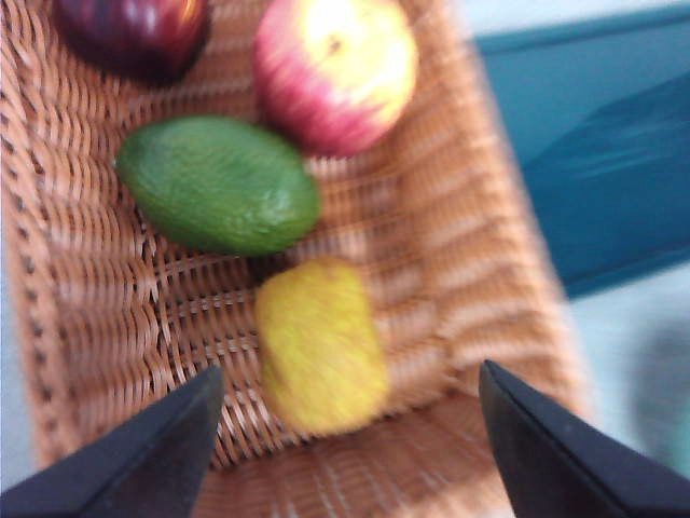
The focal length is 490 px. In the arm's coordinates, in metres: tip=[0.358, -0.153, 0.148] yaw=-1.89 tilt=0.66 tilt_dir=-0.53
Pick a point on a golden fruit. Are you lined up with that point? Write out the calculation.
Golden fruit: pixel (320, 345)
Going straight down, the gripper lands at: (330, 386)
Offset right in the image ≈ -0.004 m
Offset up in the image ≈ 0.015 m
Image right, in the arm's axes = (cos(yaw), sin(yaw)) = (cos(-1.89), sin(-1.89)) = (-0.314, -0.949)
Image up, in the arm's axes = (-sin(yaw), cos(yaw)) = (0.949, -0.314)
Move = offset right * image right + offset up * image up = -0.004 * (-0.314, -0.949) + 0.015 * (0.949, -0.314) = (0.015, -0.001) m
Goal = tip + move = (0.358, -0.153) + (0.015, -0.001) = (0.373, -0.154) m
Distance to move = sqrt(0.015^2 + (-0.001)^2) = 0.015 m
Lined up (within 0.02 m)? 0.015 < 0.02, so yes
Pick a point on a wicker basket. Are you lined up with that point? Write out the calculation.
Wicker basket: pixel (432, 248)
Going straight down, the gripper lands at: (330, 386)
Offset right in the image ≈ 0.054 m
Offset up in the image ≈ 0.066 m
Image right, in the arm's axes = (cos(yaw), sin(yaw)) = (cos(-1.89), sin(-1.89)) = (-0.314, -0.949)
Image up, in the arm's axes = (-sin(yaw), cos(yaw)) = (0.949, -0.314)
Move = offset right * image right + offset up * image up = 0.054 * (-0.314, -0.949) + 0.066 * (0.949, -0.314) = (0.046, -0.072) m
Goal = tip + move = (0.358, -0.153) + (0.046, -0.072) = (0.404, -0.225) m
Distance to move = sqrt(0.046^2 + (-0.072)^2) = 0.085 m
Lined up (within 0.02 m)? 0.085 >= 0.02, so no
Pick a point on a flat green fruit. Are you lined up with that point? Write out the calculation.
Flat green fruit: pixel (217, 183)
Going straight down, the gripper lands at: (330, 386)
Offset right in the image ≈ -0.045 m
Offset up in the image ≈ 0.076 m
Image right, in the arm's axes = (cos(yaw), sin(yaw)) = (cos(-1.89), sin(-1.89)) = (-0.314, -0.949)
Image up, in the arm's axes = (-sin(yaw), cos(yaw)) = (0.949, -0.314)
Move = offset right * image right + offset up * image up = -0.045 * (-0.314, -0.949) + 0.076 * (0.949, -0.314) = (0.086, 0.019) m
Goal = tip + move = (0.358, -0.153) + (0.086, 0.019) = (0.444, -0.134) m
Distance to move = sqrt(0.086^2 + 0.019^2) = 0.088 m
Lined up (within 0.02 m)? 0.088 >= 0.02, so no
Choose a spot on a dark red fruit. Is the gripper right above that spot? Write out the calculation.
Dark red fruit: pixel (136, 32)
Going straight down, the gripper lands at: (330, 386)
Offset right in the image ≈ -0.081 m
Offset up in the image ≈ 0.139 m
Image right, in the arm's axes = (cos(yaw), sin(yaw)) = (cos(-1.89), sin(-1.89)) = (-0.314, -0.949)
Image up, in the arm's axes = (-sin(yaw), cos(yaw)) = (0.949, -0.314)
Move = offset right * image right + offset up * image up = -0.081 * (-0.314, -0.949) + 0.139 * (0.949, -0.314) = (0.157, 0.033) m
Goal = tip + move = (0.358, -0.153) + (0.157, 0.033) = (0.515, -0.120) m
Distance to move = sqrt(0.157^2 + 0.033^2) = 0.160 m
Lined up (within 0.02 m)? 0.160 >= 0.02, so no
